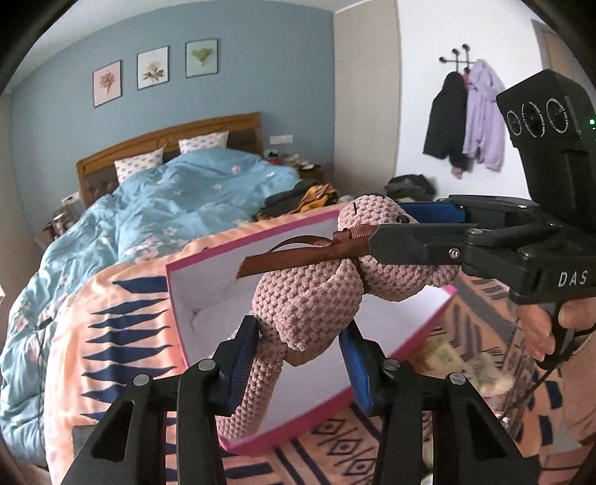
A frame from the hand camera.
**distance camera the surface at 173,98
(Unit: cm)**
~140.8 centimetres

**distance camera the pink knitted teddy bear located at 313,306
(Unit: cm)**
~9.0 centimetres

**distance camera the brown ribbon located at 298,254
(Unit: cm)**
~9.8 centimetres

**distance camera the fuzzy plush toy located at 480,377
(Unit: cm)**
~22.4 centimetres

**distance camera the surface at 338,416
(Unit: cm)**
~22.7 centimetres

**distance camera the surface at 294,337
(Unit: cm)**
~9.0 centimetres

